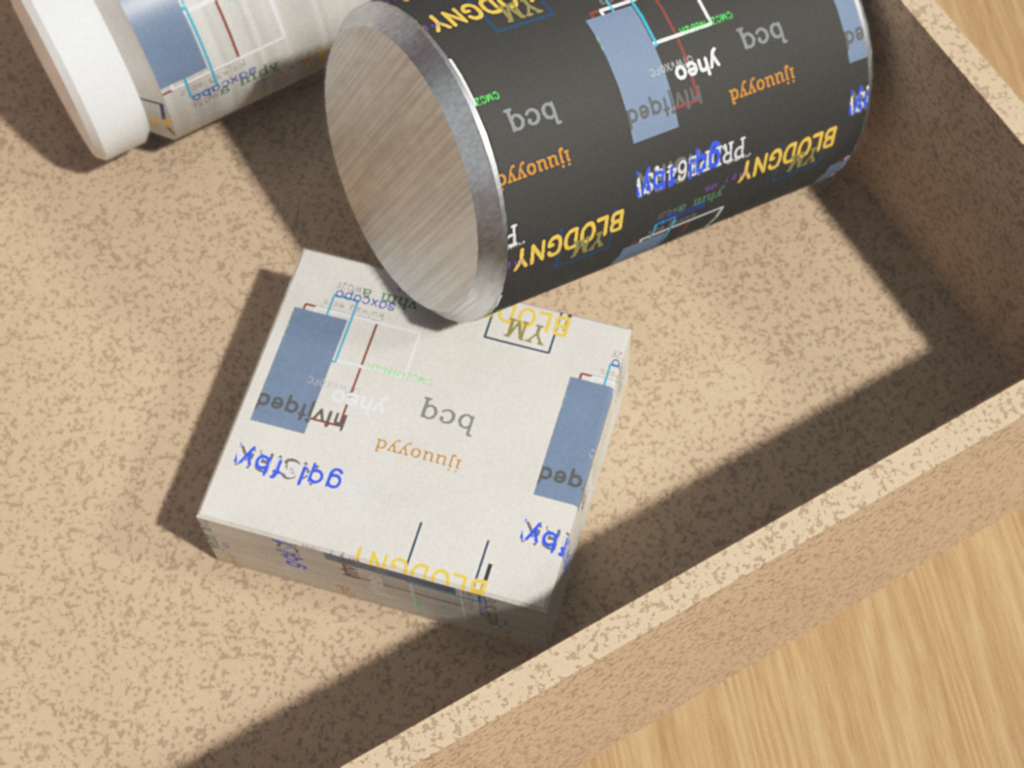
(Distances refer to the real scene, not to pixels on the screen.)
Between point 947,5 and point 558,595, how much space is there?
0.686ft

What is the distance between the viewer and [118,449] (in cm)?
43.8

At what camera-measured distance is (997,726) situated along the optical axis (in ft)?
1.33

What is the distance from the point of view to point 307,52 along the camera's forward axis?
0.45 meters

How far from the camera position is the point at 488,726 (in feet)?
1.10

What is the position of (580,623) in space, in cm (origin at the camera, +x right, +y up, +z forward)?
(1.6, -5.6, 41.5)

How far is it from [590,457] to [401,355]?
51 millimetres

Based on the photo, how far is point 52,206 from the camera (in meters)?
0.47

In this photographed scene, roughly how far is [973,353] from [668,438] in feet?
0.26

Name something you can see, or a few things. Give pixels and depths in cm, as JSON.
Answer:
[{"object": "can", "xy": [579, 130], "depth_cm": 37.1}]

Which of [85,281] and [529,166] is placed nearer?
[529,166]

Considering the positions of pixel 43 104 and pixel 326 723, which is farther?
pixel 43 104

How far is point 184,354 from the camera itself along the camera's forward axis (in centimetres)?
44.9

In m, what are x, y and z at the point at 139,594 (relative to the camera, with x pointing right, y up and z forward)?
(-0.088, -0.050, 0.421)

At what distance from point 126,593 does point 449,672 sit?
0.08 meters

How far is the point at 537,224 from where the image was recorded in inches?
14.67

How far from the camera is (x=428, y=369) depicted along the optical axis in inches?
16.22
